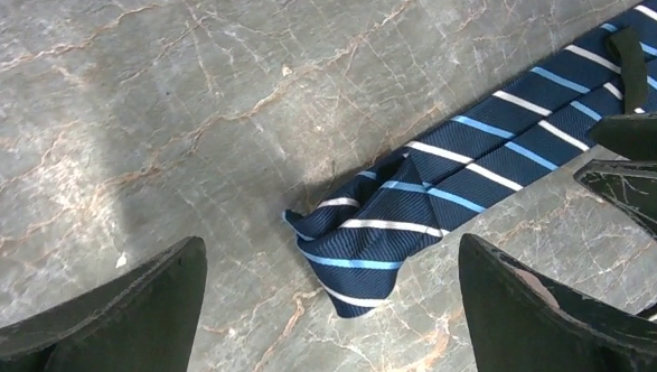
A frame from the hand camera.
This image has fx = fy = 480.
**Where along the depth axis is the point at x=573, y=114, counting from the camera?**
10.1 inches

**Where along the depth axis is the point at x=350, y=84, counting from the camera?**
8.7 inches

**Where along the depth axis is the point at x=110, y=114, counting from the camera?**
7.5 inches

**Where along the depth axis is the point at x=588, y=306, counting from the camera?**
3.5 inches

**Where along the depth axis is the point at x=262, y=202, counting from the camera?**
8.5 inches

